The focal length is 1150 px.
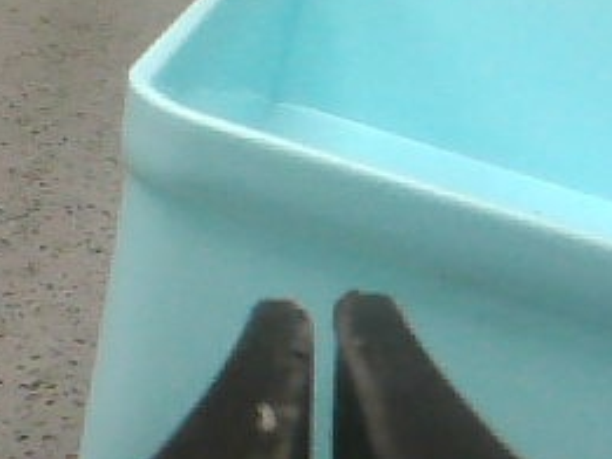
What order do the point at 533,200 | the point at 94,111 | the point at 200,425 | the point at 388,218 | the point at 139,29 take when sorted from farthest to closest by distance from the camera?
1. the point at 139,29
2. the point at 533,200
3. the point at 94,111
4. the point at 388,218
5. the point at 200,425

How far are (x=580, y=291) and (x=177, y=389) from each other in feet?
0.224

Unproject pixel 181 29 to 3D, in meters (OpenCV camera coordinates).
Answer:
(-0.023, -0.036, 0.208)

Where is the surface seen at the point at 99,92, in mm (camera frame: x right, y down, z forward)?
(-79, -53, 442)

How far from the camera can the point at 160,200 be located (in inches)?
7.13

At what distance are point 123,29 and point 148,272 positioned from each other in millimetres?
347

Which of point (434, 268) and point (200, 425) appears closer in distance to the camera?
point (200, 425)

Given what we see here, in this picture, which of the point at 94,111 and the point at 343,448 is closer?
the point at 343,448

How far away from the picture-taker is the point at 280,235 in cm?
18.1

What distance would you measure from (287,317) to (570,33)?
0.376 m

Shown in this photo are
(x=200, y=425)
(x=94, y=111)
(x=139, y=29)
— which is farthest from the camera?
(x=139, y=29)

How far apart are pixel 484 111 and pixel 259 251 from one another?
30.4 cm

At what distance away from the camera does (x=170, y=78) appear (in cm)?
20.2

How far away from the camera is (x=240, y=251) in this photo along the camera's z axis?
0.184 m

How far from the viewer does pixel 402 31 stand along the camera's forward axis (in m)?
0.466

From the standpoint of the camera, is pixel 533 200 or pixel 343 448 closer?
pixel 343 448

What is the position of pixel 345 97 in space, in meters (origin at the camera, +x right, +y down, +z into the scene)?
(0.017, -0.055, 0.477)

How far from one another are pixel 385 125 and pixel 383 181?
30.6cm

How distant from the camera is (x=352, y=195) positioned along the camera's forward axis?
0.176 metres

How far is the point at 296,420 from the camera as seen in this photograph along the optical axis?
0.287 ft

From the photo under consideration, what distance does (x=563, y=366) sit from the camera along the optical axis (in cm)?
18.6

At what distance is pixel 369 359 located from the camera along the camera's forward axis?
0.097 m

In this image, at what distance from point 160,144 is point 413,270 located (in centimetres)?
4.4
